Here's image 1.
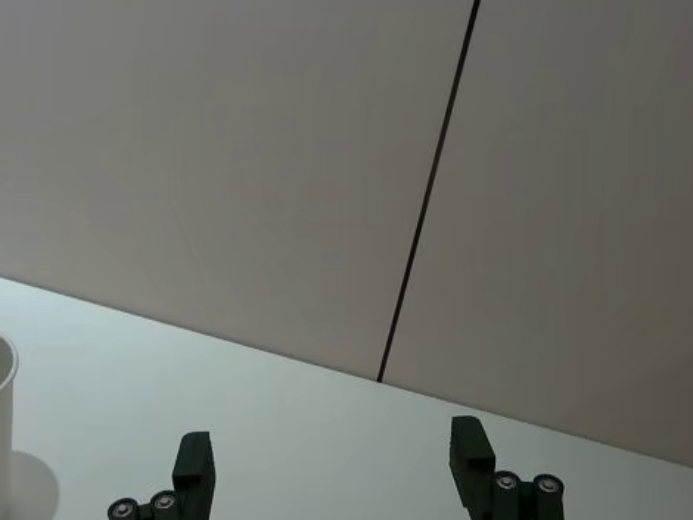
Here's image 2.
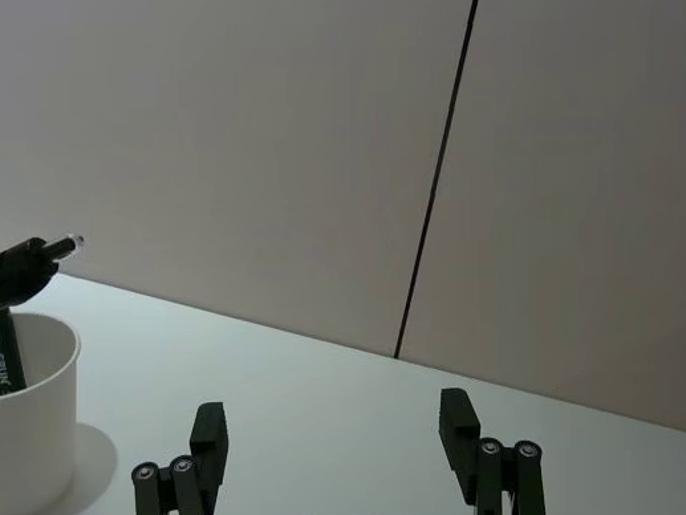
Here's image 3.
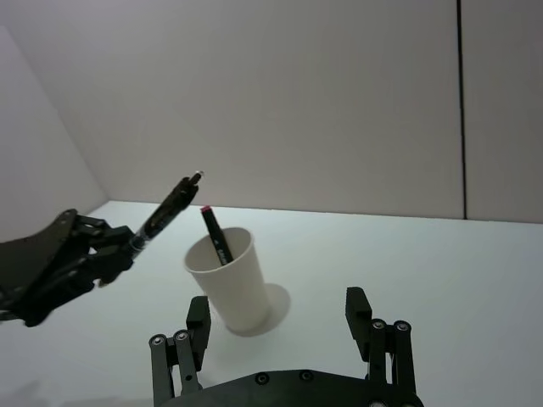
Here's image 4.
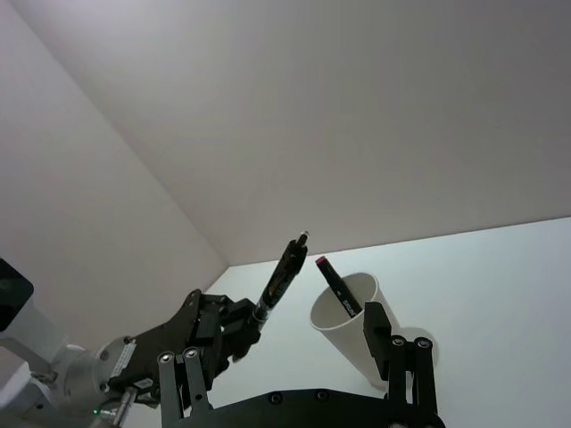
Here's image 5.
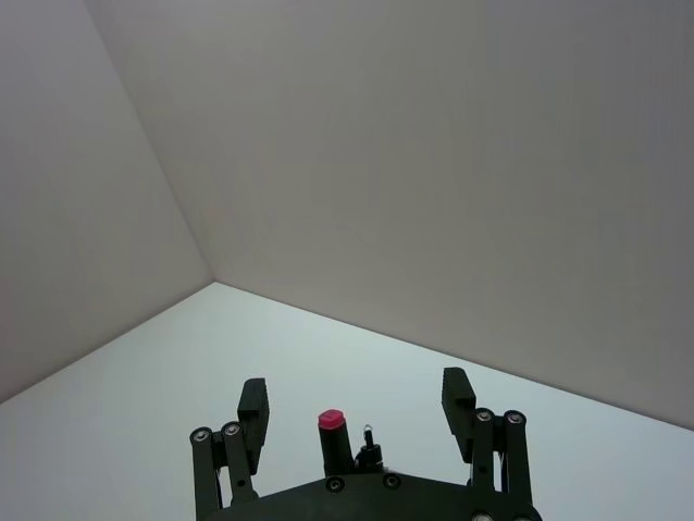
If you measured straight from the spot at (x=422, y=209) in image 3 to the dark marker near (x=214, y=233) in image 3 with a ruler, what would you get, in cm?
Approximately 31.9 cm.
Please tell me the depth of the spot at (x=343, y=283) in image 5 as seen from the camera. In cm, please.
About 57.3 cm from the camera.
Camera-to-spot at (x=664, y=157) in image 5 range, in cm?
I'd estimate 26.0 cm.
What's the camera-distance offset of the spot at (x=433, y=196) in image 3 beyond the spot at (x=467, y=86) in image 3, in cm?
About 9.8 cm.
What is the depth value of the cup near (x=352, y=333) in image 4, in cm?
The depth is 35.7 cm.
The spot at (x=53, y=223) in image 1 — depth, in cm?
Maybe 53.0 cm.
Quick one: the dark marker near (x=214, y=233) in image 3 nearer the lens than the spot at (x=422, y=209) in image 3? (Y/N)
Y
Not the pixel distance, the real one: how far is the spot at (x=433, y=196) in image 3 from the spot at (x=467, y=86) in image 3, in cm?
About 16.2 cm, straight-line.
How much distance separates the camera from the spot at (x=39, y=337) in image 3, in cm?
Looks like 56.4 cm.
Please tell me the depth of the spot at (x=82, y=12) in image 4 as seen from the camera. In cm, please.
About 71.9 cm.
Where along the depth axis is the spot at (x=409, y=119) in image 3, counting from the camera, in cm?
Around 44.8 cm.
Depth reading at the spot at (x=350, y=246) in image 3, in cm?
51.1 cm from the camera.
